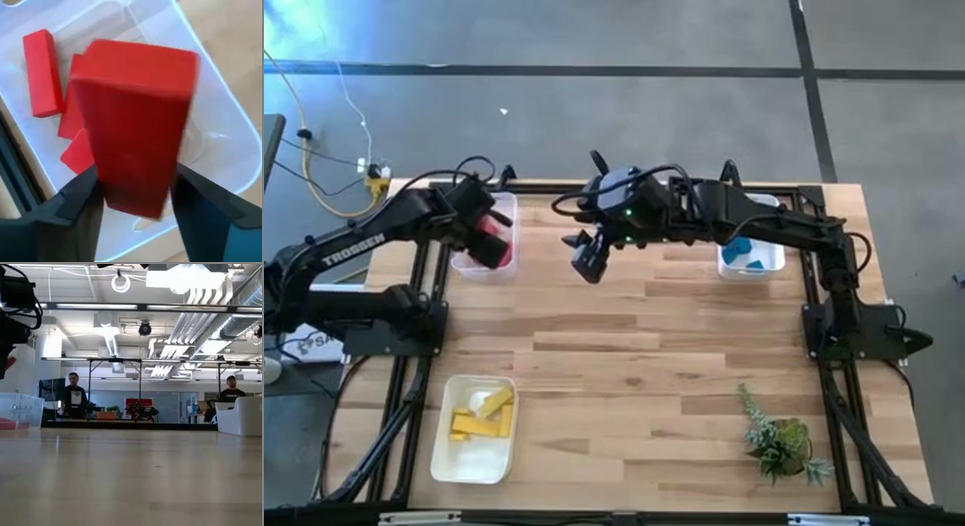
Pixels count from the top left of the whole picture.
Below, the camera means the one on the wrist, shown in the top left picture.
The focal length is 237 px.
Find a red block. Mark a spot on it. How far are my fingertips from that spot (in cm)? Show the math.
Where the fingertips would meet: at (140, 174), depth ≈ 11.0 cm
Red block: at (135, 131), depth ≈ 6.3 cm
Ahead = object depth - fingertip depth = 6.3 - 11.0 = -4.7 cm
Right of the fingertips ≈ -0.6 cm
Down from the fingertips ≈ -2.0 cm
Straight-line distance = √(ahead² + right² + down²) = √((-4.7)² + (-0.6)² + (-2.0)²) = 5.1 cm
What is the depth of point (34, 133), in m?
0.23
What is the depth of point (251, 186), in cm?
22.0
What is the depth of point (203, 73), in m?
0.22
